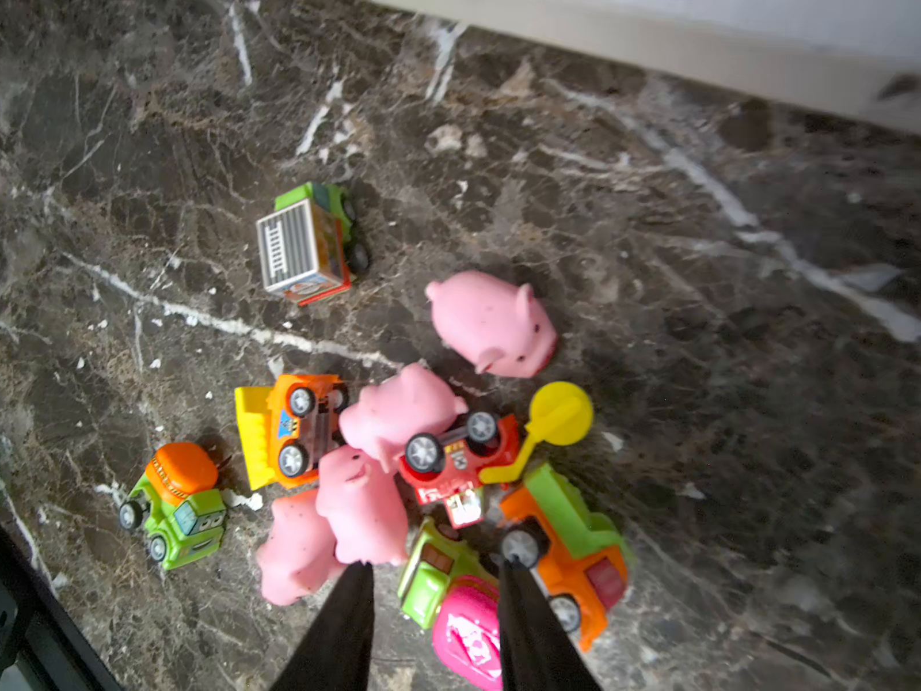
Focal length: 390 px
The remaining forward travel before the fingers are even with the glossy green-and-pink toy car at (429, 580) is 26mm.
